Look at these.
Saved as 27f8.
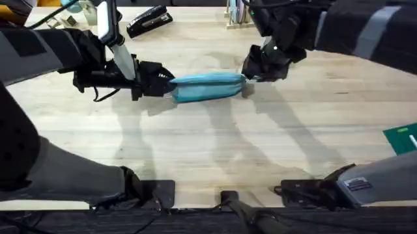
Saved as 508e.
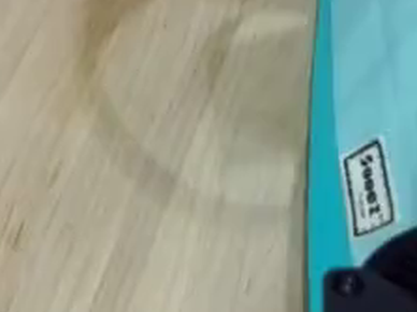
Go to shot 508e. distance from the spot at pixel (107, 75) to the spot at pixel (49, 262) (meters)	0.094
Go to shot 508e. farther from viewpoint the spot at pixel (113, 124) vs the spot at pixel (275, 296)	spot at pixel (113, 124)
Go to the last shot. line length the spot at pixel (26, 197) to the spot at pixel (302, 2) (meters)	0.161
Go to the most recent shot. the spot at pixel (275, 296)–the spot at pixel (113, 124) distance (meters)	0.110
